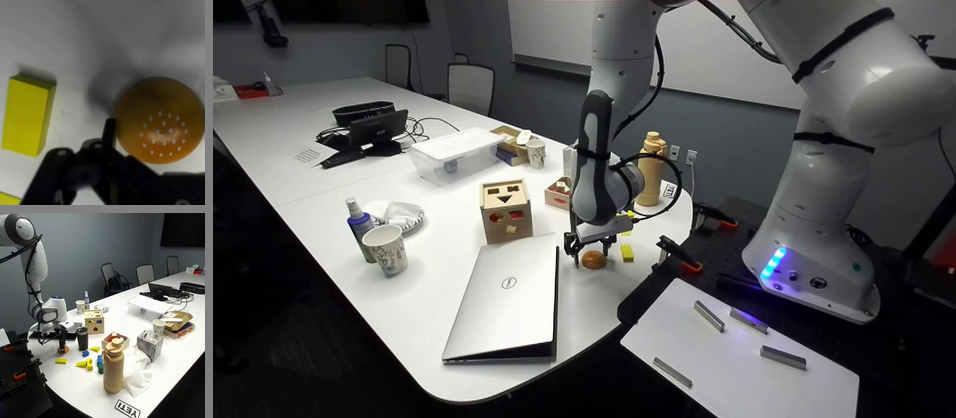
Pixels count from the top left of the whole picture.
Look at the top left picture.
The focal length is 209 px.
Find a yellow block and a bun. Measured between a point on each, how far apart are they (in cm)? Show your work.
Yellow block: pixel (27, 115), depth ≈ 14.8 cm
Bun: pixel (159, 122), depth ≈ 14.0 cm
Gap across the image ≈ 9.2 cm
Depth gap = 14.8 − 14.0 = 0.8 cm
Distance = √(gap across the image² + depth gap²) = √(9.2² + 0.8²) = 9.2 cm
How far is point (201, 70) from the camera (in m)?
0.15
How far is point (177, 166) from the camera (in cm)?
17.6
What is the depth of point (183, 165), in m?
0.18
